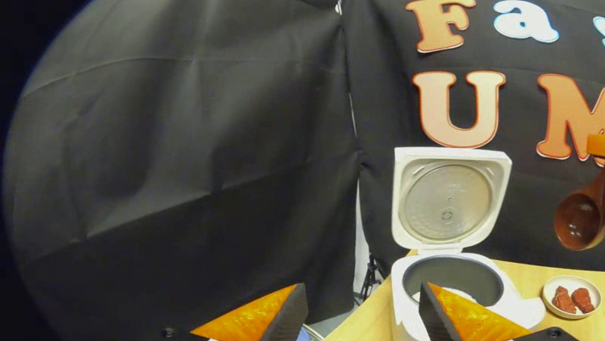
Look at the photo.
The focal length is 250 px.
Input: How far off is the grey inner pot located at (x=453, y=277) from whoever took this picture?
A. 16.7 inches B. 6.6 inches C. 26.7 inches D. 10.5 inches
Output: A
Input: Next: the spot at (x=182, y=150) or the spot at (x=472, y=339), which is closer to the camera?
A. the spot at (x=472, y=339) B. the spot at (x=182, y=150)
Output: A
Input: Given 53 inches, is the spot at (x=445, y=97) nearer the camera than that?
A. Yes B. No
Output: A
Input: Compute the depth of the spot at (x=320, y=128) in camera coordinates.
A. 22.8 inches B. 34.5 inches
Output: B
Input: Verify: the spot at (x=472, y=106) has smaller depth from the camera than the spot at (x=328, y=14).
A. No B. Yes
Output: B
Input: What's the distance from my viewpoint to the spot at (x=374, y=56)?
A. 72.7 inches B. 34.9 inches
Output: B
